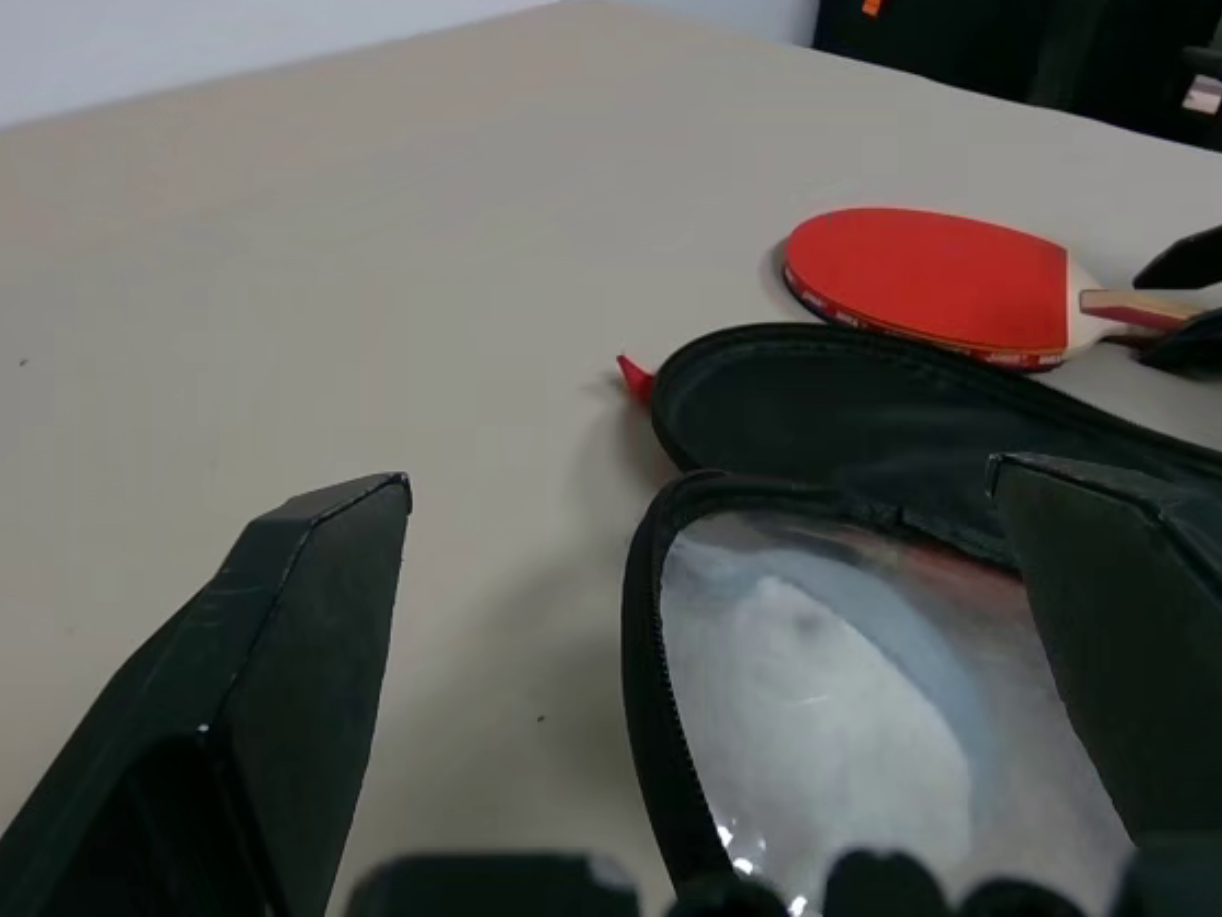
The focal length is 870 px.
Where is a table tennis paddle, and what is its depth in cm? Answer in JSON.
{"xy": [994, 292], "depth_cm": 37.5}
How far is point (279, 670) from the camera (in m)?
0.07
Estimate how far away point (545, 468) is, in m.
0.28
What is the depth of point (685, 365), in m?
0.30
